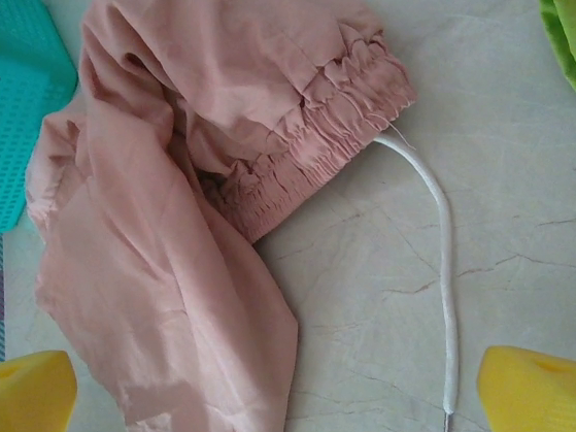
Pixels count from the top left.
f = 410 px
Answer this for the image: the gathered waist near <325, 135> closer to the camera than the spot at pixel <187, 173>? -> yes
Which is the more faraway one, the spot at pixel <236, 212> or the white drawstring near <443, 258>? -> spot at pixel <236, 212>
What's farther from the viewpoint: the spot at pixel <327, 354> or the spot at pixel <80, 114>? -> spot at pixel <80, 114>
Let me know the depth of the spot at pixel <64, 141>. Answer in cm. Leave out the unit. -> 35.8
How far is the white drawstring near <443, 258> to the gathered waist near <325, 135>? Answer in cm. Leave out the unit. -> 8.5
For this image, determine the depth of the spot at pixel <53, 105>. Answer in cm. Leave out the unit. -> 46.6
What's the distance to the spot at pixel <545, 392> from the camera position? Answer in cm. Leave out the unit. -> 7.4
